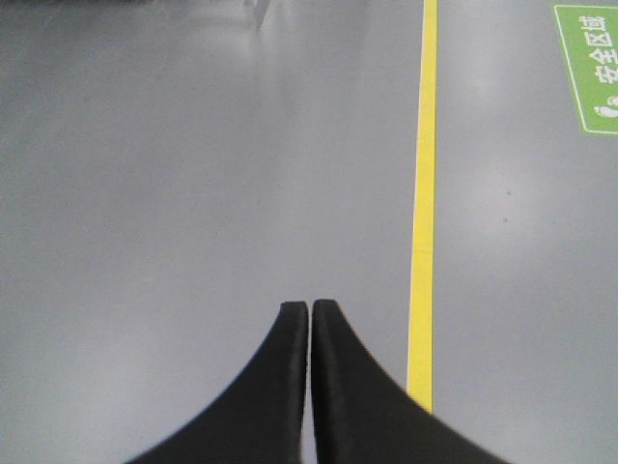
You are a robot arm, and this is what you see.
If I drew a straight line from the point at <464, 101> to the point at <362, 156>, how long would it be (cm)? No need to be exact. 45 centimetres.
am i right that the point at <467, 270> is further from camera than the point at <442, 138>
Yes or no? No.
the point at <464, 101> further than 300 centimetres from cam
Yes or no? No.
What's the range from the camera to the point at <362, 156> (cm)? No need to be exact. 153 centimetres.
